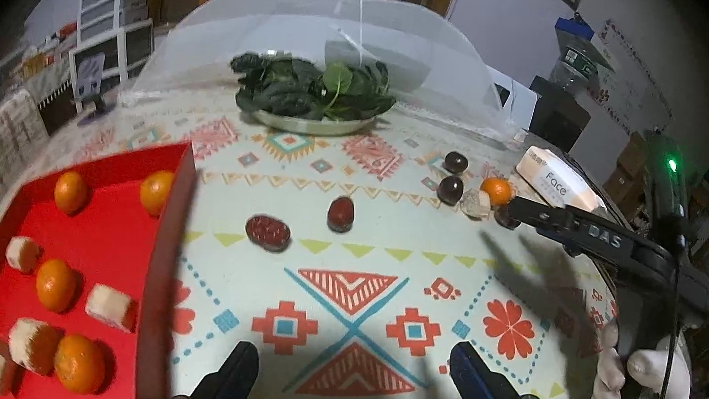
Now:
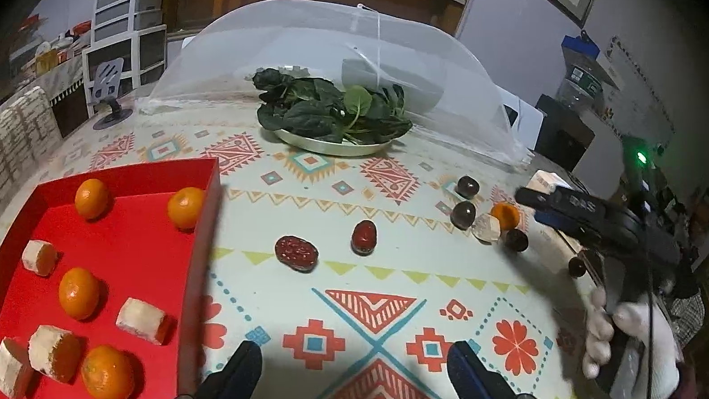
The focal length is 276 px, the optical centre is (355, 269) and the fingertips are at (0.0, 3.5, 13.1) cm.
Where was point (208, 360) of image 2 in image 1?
[176, 346]
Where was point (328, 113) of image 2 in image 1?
[306, 91]
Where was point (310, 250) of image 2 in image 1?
[281, 228]
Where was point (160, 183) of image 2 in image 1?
[135, 171]
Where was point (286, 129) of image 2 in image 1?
[265, 110]
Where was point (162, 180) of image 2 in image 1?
[136, 168]
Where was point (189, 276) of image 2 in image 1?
[153, 259]
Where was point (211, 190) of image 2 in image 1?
[184, 174]
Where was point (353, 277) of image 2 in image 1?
[328, 255]
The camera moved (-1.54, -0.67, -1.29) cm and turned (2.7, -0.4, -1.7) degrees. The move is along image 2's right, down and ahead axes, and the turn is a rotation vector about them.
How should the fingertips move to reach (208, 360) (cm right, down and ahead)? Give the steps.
Same point in image 1: (176, 346)
Lens distortion: too large to triangulate
Depth by eye ≈ 13.9 cm
Right of the camera ≈ -8.6 cm
Down from the camera ≈ 5.3 cm
From the fingertips = (right, down, depth) − fingertips = (-8.6, 5.3, 13.9) − (0.0, 3.5, 13.1) = (-8.6, 1.8, 0.8) cm
Would the fingertips close on that exact spot? no
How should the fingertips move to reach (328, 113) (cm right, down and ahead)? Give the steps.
Same point in image 1: (306, 91)
Lens distortion: too large to triangulate
Depth by eye ≈ 27.2 cm
Right of the camera ≈ -3.0 cm
Down from the camera ≈ -17.4 cm
From the fingertips = (right, down, depth) − fingertips = (-3.0, -17.4, 27.2) − (0.0, 3.5, 13.1) = (-3.0, -20.9, 14.1) cm
Would the fingertips close on that exact spot? no
